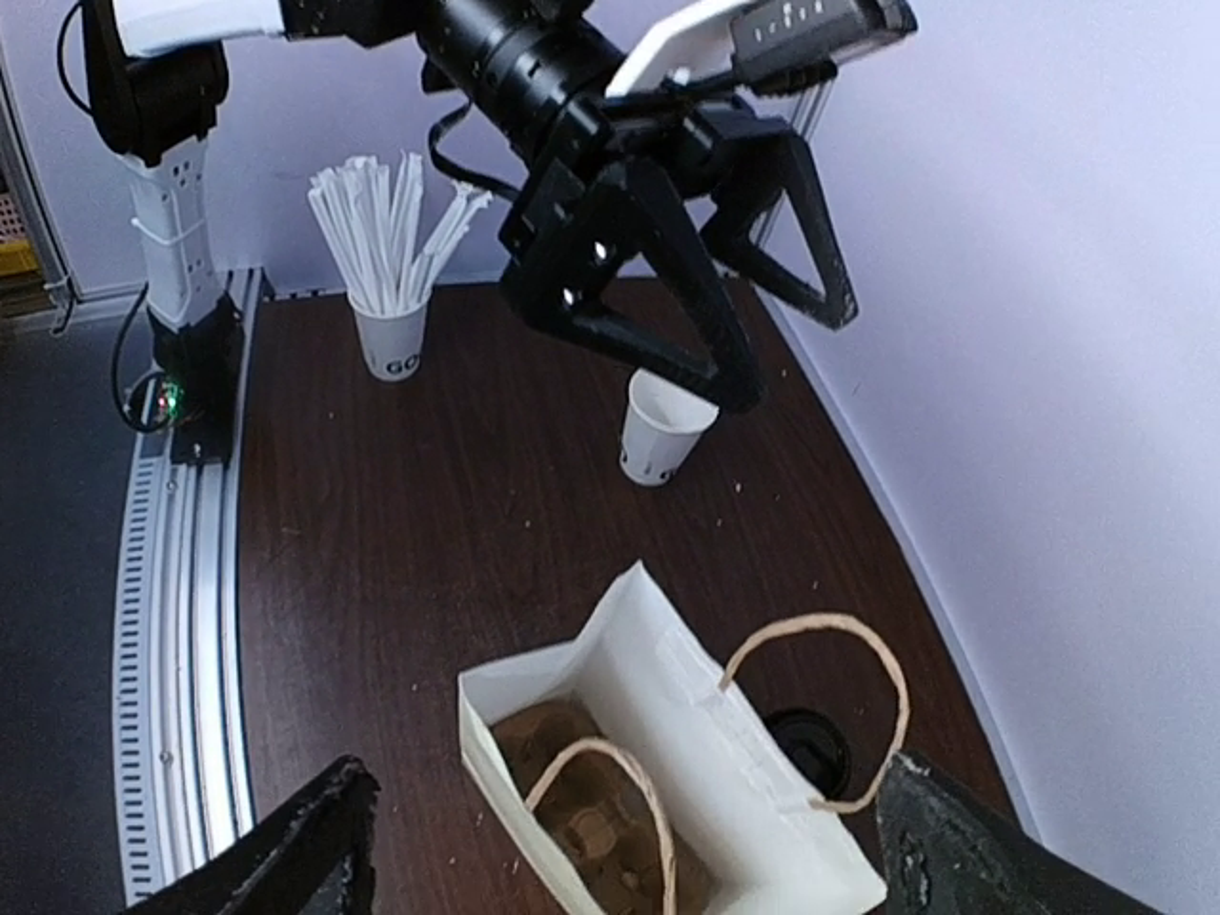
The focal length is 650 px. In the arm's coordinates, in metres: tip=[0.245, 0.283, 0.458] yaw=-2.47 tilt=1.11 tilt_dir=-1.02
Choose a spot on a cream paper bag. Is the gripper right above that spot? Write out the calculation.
Cream paper bag: at (782, 856)
Where the gripper would land: (499, 873)
Offset right in the image ≈ 0.148 m
Offset up in the image ≈ 0.003 m
Image right, in the arm's axes = (cos(yaw), sin(yaw)) = (cos(-2.47), sin(-2.47)) = (-0.783, -0.622)
Image up, in the arm's axes = (-sin(yaw), cos(yaw)) = (0.622, -0.783)
Move = offset right × image right + offset up × image up = 0.148 × (-0.783, -0.622) + 0.003 × (0.622, -0.783) = (-0.114, -0.094) m
New position = tip + move = (0.245, 0.283) + (-0.114, -0.094) = (0.131, 0.189) m
Length of the move = √((-0.114)² + (-0.094)²) = 0.148 m
Lined up (within 0.02 m)? 0.148 ≥ 0.02, so no
